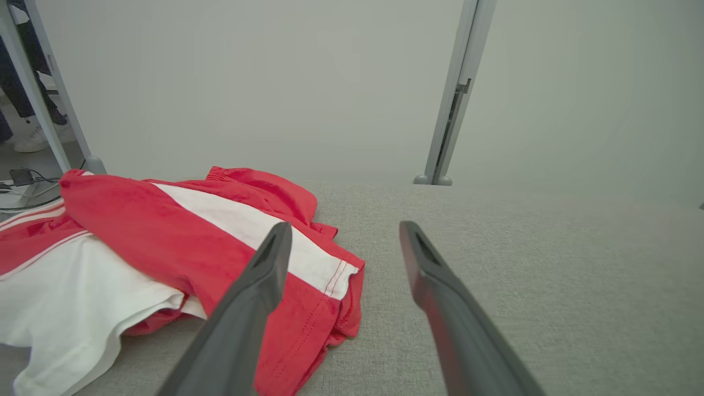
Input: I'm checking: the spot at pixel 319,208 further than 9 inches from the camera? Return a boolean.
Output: True
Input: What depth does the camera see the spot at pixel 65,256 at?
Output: 7.0 inches.
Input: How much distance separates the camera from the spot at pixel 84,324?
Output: 6.3 inches.
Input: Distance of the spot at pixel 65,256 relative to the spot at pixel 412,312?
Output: 10.0 inches.
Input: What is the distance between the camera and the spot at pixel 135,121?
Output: 27.8 inches.
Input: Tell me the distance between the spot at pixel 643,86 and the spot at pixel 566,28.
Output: 11.3 inches.
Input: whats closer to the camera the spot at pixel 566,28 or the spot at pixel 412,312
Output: The spot at pixel 412,312.
